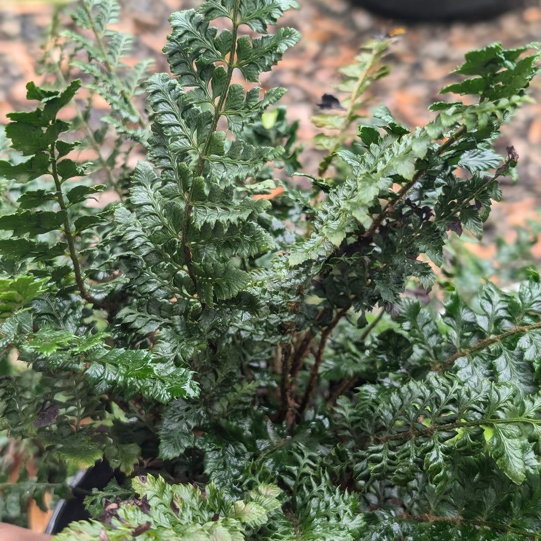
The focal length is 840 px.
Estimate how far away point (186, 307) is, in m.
0.44
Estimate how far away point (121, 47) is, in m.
0.53
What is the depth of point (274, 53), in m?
0.40
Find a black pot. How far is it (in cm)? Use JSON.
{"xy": [79, 494], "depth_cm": 49.8}
